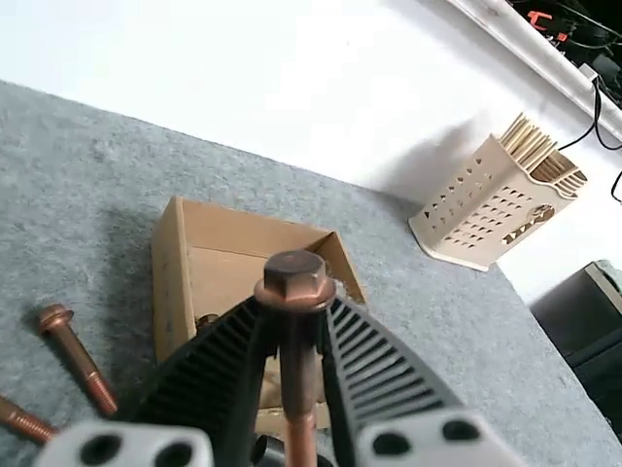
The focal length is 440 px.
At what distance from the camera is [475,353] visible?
1.676 feet

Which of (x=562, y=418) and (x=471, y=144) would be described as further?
(x=471, y=144)

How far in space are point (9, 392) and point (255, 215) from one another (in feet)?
0.656

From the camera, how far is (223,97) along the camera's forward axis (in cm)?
47.3

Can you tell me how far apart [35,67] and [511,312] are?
0.661m

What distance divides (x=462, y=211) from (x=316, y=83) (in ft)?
0.867

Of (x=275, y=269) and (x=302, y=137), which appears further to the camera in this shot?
(x=302, y=137)

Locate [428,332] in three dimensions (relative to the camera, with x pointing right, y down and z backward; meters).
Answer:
(0.129, 0.111, -0.487)

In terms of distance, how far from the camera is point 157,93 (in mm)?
447

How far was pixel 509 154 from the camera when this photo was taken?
559 mm

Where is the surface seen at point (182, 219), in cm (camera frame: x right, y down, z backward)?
(-9.0, -0.9, -30.5)

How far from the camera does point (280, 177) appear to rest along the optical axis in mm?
547

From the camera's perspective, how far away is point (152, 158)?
42.8cm

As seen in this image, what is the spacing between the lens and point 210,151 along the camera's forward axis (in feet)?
1.629

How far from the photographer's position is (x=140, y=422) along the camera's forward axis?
3.18 inches

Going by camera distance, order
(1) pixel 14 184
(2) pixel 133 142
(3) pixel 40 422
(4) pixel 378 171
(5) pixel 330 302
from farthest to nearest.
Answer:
(4) pixel 378 171
(2) pixel 133 142
(1) pixel 14 184
(3) pixel 40 422
(5) pixel 330 302

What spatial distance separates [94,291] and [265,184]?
0.851ft

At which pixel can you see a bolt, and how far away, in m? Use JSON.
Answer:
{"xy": [293, 288], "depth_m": 0.110}
